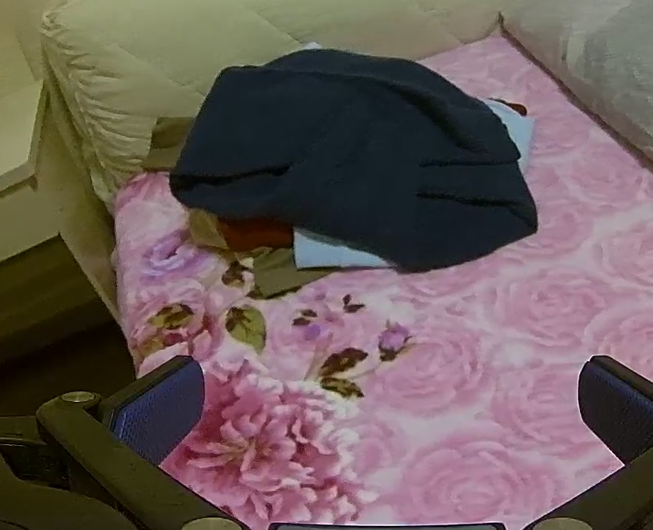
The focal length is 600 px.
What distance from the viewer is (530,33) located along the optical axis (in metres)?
0.962

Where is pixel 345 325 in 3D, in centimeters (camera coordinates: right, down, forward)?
(2.1, 6.8, 67.0)

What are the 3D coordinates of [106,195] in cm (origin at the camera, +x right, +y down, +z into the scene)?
(-45.3, -13.5, 116.0)

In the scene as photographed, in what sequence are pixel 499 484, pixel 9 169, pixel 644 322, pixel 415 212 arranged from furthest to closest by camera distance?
pixel 9 169 > pixel 415 212 > pixel 644 322 > pixel 499 484

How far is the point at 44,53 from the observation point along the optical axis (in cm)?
102.4

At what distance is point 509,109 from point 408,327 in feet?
1.301

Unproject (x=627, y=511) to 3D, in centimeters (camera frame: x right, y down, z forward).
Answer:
(3.5, 3.0, 6.0)

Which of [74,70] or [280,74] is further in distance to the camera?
[74,70]

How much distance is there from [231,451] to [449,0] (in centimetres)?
86.8

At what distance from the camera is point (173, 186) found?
28.95 inches

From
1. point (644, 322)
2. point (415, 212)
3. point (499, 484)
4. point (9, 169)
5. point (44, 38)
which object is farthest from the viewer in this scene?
point (44, 38)

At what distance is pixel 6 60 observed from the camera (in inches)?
39.64

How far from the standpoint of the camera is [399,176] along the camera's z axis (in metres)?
0.715

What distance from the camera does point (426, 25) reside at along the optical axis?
1030mm

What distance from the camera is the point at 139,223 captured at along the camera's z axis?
2.902 feet

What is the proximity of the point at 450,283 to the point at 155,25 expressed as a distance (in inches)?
25.51

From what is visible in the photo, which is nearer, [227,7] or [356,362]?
[356,362]

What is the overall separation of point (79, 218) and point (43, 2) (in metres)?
0.417

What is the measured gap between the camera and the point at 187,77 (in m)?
0.956

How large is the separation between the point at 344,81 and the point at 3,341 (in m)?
1.173

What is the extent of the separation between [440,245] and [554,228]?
14.7 cm

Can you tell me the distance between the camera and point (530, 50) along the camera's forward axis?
98.3 cm

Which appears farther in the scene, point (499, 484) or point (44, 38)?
point (44, 38)
